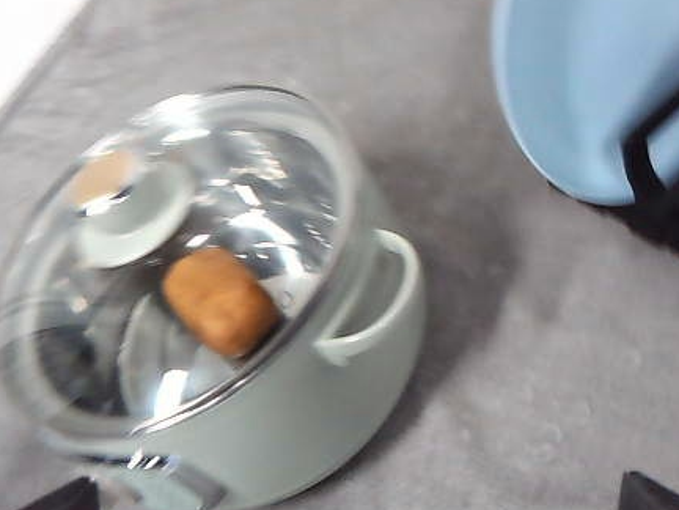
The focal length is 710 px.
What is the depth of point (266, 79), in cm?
69.5
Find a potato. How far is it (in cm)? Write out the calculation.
Pixel: (220, 299)
Endpoints: (189, 329), (252, 273)
Size in pixels = √((252 - 189)² + (329 - 273)²) = 84 px
True size ≈ 5.2 cm
Depth = focal length · true size / size in pixels = 710 · 5.2 / 84 = 44.0 cm
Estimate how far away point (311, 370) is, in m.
0.36
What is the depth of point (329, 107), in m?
0.64
